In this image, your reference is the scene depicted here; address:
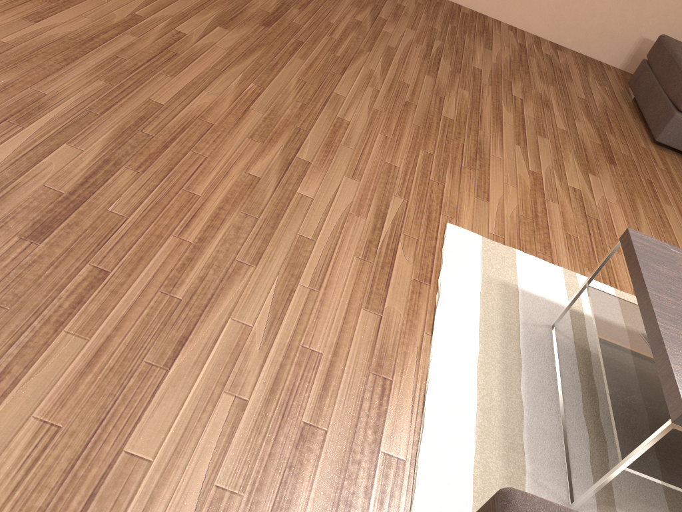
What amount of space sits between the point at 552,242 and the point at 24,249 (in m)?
2.41

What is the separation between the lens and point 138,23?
3.47 m

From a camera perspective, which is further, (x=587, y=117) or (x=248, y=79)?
(x=587, y=117)

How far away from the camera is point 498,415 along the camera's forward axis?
2049 millimetres

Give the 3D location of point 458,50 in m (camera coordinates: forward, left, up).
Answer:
(4.91, -0.98, 1.71)

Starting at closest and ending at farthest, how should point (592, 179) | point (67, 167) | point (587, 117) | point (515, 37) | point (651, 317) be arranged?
point (651, 317) < point (67, 167) < point (592, 179) < point (587, 117) < point (515, 37)

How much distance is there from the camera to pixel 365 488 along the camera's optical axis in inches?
67.0

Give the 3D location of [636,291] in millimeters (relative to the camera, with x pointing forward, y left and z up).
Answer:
(1954, -977, -118)

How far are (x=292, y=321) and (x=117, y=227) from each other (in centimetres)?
74

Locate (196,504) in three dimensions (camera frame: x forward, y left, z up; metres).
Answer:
(1.52, 0.37, -0.64)

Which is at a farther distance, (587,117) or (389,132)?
(587,117)

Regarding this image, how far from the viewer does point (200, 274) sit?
6.98 ft

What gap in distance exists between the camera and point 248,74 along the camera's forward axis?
342 cm

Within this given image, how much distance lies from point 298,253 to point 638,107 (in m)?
4.25

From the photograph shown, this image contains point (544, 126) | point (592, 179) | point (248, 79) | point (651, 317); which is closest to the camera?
point (651, 317)

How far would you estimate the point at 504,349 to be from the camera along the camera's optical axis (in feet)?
7.62

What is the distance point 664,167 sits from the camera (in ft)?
14.3

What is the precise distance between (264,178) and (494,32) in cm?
389

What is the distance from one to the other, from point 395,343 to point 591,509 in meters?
0.82

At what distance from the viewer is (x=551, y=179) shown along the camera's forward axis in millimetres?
3612

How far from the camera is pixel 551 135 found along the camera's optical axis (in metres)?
4.15

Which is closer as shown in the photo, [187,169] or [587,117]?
[187,169]

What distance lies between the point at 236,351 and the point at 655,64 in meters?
4.81
